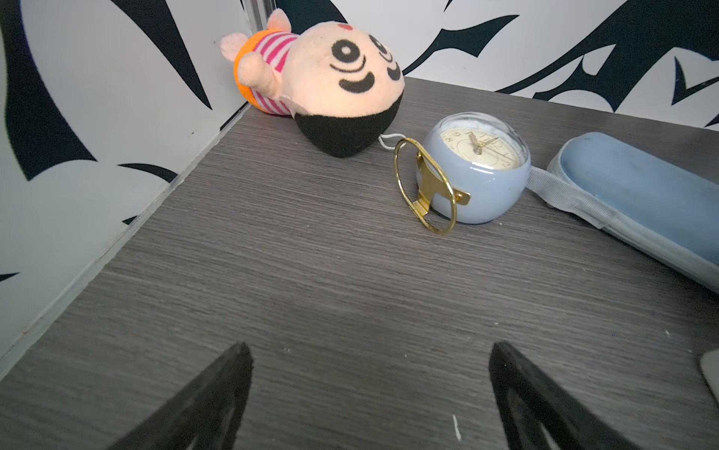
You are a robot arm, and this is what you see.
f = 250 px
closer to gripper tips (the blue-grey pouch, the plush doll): The plush doll
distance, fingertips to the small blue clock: 13.8 centimetres
